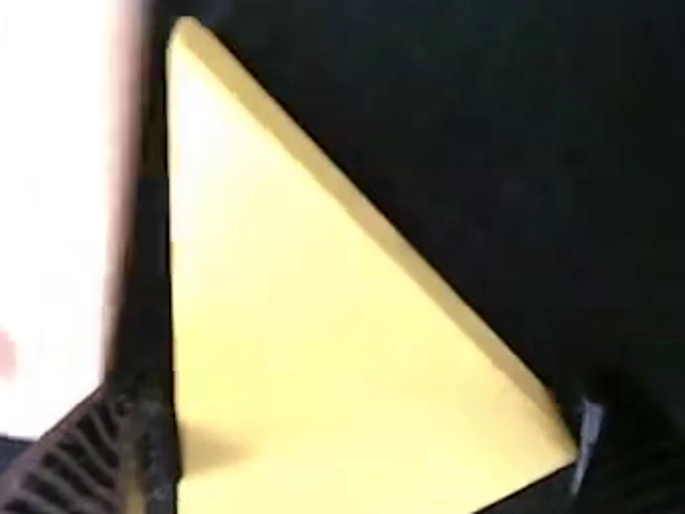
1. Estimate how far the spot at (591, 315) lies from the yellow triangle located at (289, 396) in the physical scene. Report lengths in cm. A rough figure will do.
4 cm
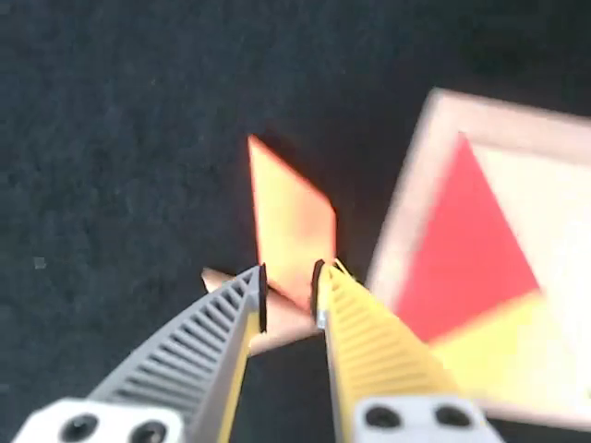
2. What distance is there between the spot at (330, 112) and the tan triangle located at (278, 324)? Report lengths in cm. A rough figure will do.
8 cm
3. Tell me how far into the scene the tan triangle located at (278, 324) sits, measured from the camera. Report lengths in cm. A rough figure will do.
16 cm
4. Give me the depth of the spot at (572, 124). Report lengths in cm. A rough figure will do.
13 cm
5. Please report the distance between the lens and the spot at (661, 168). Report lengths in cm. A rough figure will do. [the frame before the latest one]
10 cm
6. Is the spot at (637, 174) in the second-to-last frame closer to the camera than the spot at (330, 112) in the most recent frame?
Yep
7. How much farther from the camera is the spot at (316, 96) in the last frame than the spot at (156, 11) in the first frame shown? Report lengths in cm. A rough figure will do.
3 cm
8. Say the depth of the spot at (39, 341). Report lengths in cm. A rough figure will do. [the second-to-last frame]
12 cm
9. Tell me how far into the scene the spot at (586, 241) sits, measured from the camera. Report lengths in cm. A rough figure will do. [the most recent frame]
15 cm
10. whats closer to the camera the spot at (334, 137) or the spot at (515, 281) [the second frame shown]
The spot at (334, 137)
